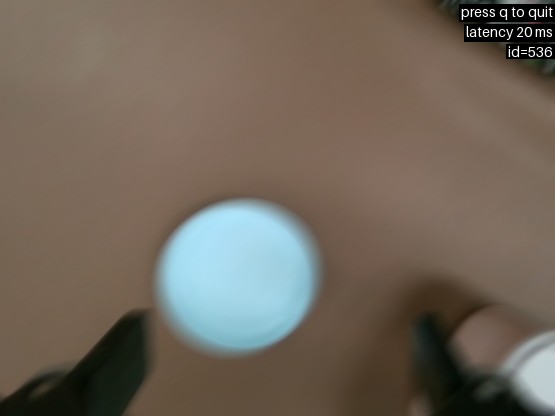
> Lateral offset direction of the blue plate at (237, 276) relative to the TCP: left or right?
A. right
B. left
B
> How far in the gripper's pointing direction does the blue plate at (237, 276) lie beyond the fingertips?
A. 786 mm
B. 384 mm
B
